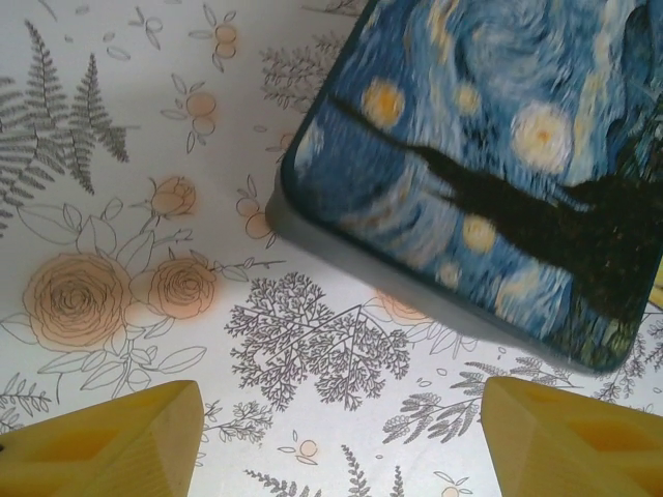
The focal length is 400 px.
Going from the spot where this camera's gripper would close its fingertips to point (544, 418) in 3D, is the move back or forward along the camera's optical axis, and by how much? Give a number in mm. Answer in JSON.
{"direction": "back", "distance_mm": 24}

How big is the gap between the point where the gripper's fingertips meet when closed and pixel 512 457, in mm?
37

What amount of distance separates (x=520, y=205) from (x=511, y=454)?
7.4 centimetres

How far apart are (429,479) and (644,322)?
0.491ft

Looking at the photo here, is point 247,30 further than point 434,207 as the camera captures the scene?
Yes

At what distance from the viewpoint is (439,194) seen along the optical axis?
120 mm

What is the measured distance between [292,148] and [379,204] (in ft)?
0.096

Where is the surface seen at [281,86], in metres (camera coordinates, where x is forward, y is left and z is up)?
(0.192, 0.026, 0.078)

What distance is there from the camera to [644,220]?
13.5 cm

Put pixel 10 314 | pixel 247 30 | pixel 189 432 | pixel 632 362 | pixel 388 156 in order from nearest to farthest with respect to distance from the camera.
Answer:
pixel 189 432 → pixel 388 156 → pixel 10 314 → pixel 247 30 → pixel 632 362

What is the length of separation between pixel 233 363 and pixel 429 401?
94 mm

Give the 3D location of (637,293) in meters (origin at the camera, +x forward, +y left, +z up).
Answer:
(0.131, -0.099, -0.015)

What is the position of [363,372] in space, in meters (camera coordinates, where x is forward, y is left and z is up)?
(0.188, -0.013, -0.057)

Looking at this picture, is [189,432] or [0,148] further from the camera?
[0,148]

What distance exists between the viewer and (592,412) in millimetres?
72

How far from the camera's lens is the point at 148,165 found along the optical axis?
0.176 metres

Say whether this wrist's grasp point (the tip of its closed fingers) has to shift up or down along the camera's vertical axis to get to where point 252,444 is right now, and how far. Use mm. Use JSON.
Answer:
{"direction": "down", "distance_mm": 51}

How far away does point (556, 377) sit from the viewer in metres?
0.209

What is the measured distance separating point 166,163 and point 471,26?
0.435 ft

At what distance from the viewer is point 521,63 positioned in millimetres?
128

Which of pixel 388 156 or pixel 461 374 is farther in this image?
pixel 461 374

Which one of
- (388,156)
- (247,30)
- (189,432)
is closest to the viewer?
(189,432)

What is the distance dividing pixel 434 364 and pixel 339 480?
0.225 ft

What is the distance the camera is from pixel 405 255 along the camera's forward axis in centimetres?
11.6

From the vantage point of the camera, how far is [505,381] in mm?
85

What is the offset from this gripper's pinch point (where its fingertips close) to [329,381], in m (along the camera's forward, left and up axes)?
(0.090, 0.004, -0.026)

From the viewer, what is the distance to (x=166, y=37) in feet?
0.598
